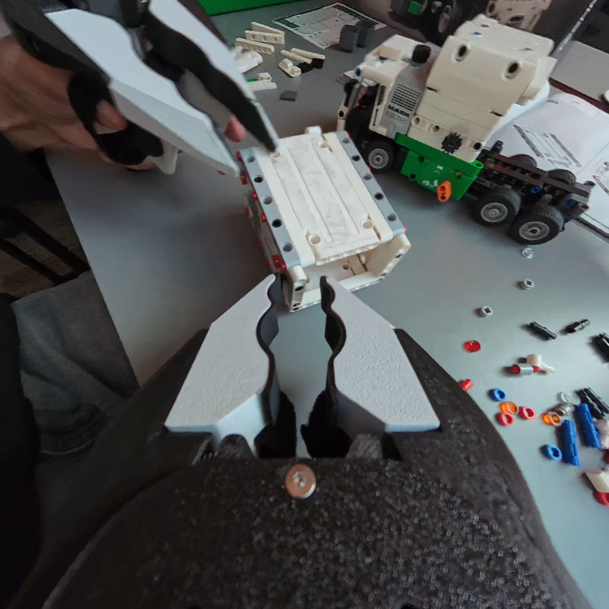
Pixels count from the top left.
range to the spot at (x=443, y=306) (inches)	7.3
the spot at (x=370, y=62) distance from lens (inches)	7.6
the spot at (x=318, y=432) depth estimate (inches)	5.7
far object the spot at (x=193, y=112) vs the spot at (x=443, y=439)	spot at (x=193, y=112)
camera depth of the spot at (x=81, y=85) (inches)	5.2
